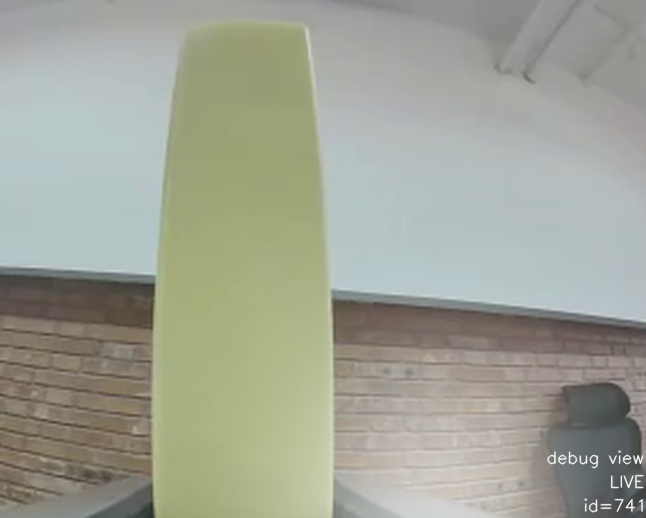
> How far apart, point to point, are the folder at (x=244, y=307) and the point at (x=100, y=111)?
144.8cm
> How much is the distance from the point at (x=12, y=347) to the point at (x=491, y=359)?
174.8cm
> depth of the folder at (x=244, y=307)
9.2cm
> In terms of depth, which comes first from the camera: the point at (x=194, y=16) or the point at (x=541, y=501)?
the point at (x=541, y=501)
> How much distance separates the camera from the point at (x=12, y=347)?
82.7cm
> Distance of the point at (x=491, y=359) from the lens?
123.2cm
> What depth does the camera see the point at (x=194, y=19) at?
144.8cm
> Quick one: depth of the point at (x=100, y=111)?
111.7cm
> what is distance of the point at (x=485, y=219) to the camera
130.6cm
